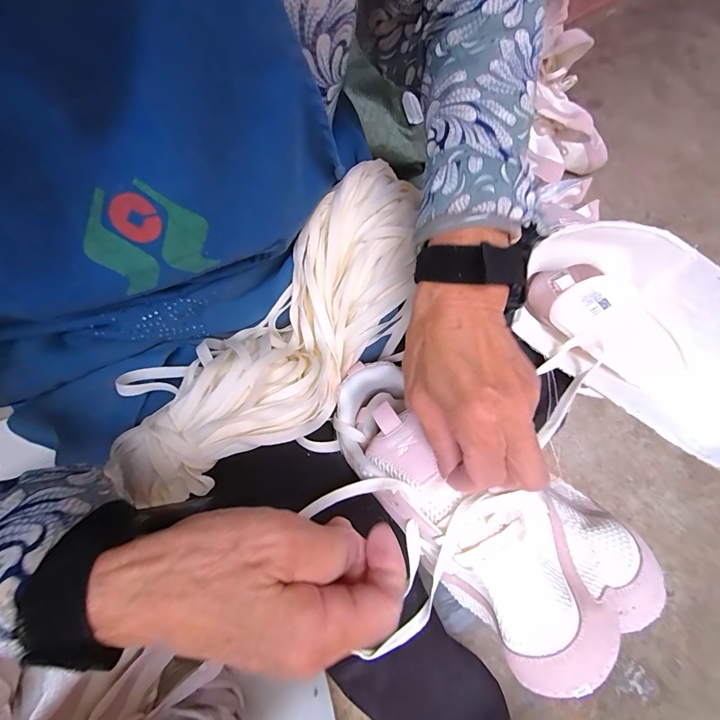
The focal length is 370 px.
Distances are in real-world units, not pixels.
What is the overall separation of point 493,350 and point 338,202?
172 mm

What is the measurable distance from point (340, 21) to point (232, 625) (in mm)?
276

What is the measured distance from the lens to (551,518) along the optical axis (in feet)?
0.817

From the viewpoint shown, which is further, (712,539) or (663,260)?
(712,539)

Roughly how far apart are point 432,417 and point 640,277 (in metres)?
0.248

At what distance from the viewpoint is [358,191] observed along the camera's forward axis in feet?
0.968

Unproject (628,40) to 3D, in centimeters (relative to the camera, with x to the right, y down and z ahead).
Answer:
(77.5, -92.4, 107.3)

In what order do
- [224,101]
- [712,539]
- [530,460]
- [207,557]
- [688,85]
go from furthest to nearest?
1. [688,85]
2. [712,539]
3. [530,460]
4. [224,101]
5. [207,557]

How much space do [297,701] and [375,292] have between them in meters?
0.556

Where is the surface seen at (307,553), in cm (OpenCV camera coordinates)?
(-2.1, 7.9, 15.1)

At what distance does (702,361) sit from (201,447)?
0.383 m

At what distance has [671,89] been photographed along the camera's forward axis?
94.8 cm

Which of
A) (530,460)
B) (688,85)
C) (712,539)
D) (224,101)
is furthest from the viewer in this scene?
(688,85)

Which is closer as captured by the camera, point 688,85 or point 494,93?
point 494,93

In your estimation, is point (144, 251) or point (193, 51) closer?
point (193, 51)

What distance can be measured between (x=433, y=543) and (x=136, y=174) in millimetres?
272

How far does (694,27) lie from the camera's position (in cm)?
105.2

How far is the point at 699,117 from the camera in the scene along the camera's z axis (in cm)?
90.0

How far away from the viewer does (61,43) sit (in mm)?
138

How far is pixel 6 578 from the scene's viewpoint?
128mm

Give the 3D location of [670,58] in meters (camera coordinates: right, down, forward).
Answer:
(0.822, -0.799, 0.983)

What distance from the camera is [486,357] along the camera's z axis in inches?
7.88

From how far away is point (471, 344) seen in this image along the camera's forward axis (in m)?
0.202
